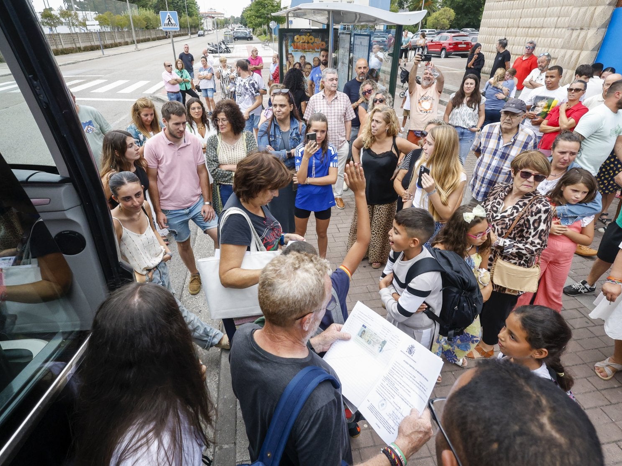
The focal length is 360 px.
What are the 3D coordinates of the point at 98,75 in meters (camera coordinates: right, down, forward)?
(-12.10, -8.98, 20.27)

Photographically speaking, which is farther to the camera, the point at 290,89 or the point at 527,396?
the point at 290,89

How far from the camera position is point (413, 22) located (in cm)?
704

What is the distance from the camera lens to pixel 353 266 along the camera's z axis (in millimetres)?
2116

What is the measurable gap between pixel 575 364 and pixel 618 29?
38.8ft

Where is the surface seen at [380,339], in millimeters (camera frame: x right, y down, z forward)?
(336, 520, 1773)

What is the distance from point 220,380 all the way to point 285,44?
9405 millimetres

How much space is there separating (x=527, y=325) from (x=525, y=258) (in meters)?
1.17

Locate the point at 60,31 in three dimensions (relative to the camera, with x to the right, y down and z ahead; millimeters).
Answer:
(-20997, -16897, 29754)

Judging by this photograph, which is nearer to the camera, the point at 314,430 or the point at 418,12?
the point at 314,430

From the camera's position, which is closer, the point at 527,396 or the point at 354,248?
the point at 527,396

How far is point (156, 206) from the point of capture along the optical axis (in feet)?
12.8

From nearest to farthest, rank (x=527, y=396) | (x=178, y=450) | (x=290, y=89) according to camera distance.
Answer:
(x=527, y=396) < (x=178, y=450) < (x=290, y=89)

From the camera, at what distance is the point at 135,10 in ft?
178

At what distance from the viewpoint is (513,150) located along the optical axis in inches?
163

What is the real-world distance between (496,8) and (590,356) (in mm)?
20376

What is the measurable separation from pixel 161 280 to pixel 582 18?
49.3 ft

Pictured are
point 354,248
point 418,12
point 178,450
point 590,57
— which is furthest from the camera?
point 590,57

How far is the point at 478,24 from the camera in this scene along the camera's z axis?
137ft

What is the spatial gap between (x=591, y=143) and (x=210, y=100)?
35.7 ft

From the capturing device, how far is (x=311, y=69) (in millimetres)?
9738

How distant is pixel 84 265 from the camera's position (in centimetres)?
204

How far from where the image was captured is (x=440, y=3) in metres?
48.3
